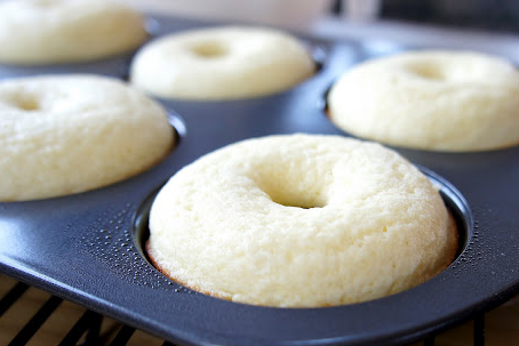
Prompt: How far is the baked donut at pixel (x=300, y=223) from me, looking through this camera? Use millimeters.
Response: 226 millimetres

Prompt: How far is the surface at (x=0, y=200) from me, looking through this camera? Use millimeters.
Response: 255 millimetres

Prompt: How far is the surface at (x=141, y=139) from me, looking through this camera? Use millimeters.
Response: 279 millimetres

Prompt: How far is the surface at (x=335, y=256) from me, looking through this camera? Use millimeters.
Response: 221 millimetres

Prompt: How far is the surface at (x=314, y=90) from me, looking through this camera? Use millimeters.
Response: 332 millimetres

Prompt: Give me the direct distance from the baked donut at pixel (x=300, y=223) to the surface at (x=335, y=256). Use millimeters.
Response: 13 millimetres

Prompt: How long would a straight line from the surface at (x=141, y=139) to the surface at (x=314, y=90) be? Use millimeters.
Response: 81 millimetres

